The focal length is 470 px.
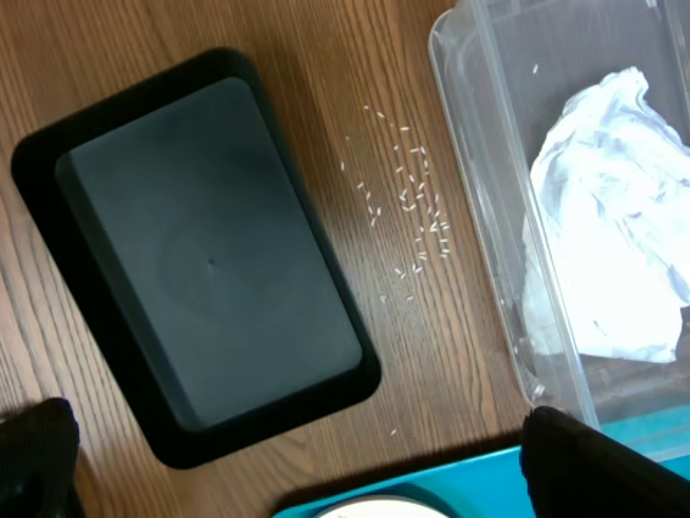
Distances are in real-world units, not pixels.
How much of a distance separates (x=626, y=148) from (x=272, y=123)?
249mm

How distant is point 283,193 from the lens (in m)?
0.360

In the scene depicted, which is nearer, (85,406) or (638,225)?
(638,225)

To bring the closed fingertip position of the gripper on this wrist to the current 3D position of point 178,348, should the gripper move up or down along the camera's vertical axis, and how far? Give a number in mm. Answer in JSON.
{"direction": "down", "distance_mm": 40}

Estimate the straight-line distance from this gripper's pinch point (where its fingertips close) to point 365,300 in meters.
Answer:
0.286

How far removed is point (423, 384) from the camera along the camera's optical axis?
39.4 centimetres

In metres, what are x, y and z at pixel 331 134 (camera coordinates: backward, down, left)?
(-0.358, -0.095, 0.011)

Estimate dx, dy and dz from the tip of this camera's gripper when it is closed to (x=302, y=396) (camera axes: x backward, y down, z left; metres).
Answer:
(-0.290, 0.079, 0.026)

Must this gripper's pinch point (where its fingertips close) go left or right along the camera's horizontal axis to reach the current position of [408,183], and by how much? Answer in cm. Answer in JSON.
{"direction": "right", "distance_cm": 5.8}

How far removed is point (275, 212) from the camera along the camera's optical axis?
0.362m

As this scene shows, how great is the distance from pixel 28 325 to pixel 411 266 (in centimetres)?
31.9

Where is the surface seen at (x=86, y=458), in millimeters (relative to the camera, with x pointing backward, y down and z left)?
(-383, 173, 224)

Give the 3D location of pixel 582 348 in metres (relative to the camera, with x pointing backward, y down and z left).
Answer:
(-0.385, 0.071, -0.187)

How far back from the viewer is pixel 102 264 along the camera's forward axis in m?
0.358

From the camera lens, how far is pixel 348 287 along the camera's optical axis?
37.6 centimetres

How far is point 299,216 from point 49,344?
235mm

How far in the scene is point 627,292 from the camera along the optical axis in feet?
1.176

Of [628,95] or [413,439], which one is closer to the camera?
[628,95]

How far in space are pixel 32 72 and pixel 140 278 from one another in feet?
0.581

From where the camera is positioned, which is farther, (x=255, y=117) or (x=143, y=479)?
(x=143, y=479)

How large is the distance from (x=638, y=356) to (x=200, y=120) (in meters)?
0.379

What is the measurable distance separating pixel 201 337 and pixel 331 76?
0.750 ft

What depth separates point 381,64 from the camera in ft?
1.158

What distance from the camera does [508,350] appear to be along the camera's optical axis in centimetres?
39.4

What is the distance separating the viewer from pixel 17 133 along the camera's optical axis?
340 mm
